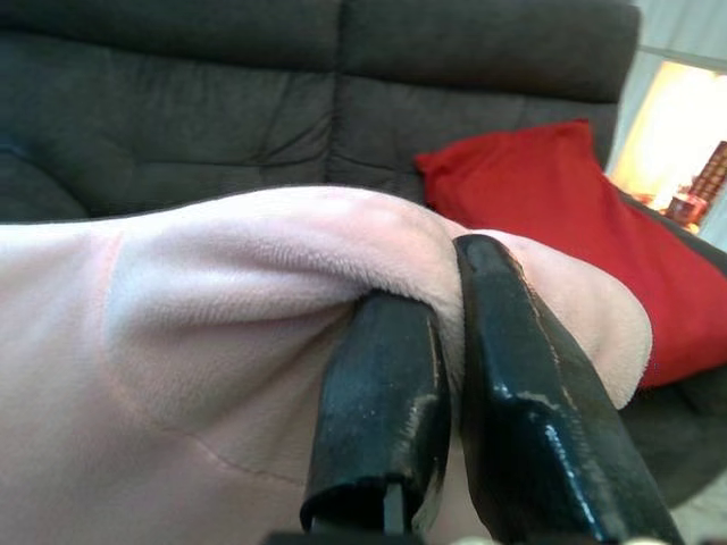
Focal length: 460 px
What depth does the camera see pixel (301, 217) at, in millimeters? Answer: 77 mm
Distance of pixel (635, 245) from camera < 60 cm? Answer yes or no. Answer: no
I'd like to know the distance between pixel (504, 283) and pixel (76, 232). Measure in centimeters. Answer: 10.3 cm
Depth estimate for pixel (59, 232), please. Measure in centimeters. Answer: 11.5 cm
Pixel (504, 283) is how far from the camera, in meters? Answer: 0.071 m
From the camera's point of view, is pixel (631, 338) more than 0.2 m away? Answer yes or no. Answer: no
